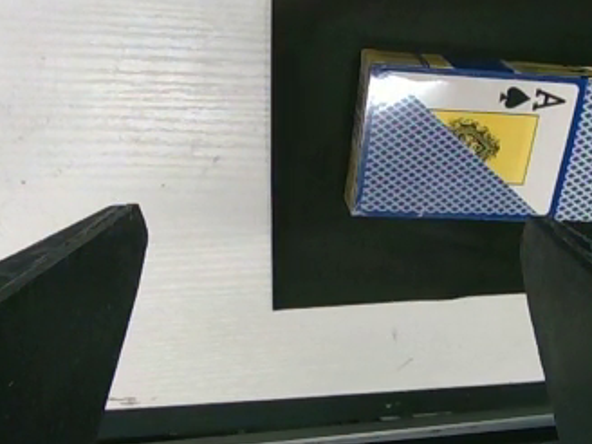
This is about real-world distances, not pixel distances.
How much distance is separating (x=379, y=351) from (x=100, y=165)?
16.0 cm

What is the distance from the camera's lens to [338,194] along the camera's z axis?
30.9 cm

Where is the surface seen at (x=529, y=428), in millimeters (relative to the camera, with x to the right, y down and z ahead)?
(131, 115, 399)

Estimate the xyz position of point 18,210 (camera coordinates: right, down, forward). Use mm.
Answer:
(-113, -5, 300)

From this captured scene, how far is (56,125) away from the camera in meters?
0.28

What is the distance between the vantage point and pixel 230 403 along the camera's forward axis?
14.18 inches

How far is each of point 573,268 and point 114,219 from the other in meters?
0.09

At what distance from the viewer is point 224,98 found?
28.4 cm

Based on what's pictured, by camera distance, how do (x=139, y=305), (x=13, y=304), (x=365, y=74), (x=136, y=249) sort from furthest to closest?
(x=139, y=305) > (x=365, y=74) > (x=136, y=249) > (x=13, y=304)

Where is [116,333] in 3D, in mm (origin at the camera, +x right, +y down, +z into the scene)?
(-34, 21, 142)

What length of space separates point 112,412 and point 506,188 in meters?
0.21

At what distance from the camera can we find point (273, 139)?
0.29 m

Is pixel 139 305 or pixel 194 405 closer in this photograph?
pixel 139 305

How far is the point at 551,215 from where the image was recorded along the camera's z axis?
0.30 m

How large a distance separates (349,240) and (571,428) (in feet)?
0.67

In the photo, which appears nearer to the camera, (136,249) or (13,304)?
(13,304)

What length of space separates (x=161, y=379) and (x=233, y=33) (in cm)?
17.0

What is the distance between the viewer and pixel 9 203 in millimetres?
298

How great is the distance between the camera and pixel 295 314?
0.34 m

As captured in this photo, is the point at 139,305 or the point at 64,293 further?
the point at 139,305

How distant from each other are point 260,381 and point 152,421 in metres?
0.06

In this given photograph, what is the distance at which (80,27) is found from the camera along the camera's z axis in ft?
0.87

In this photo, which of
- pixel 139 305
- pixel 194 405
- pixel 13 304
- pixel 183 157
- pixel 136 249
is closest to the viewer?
pixel 13 304
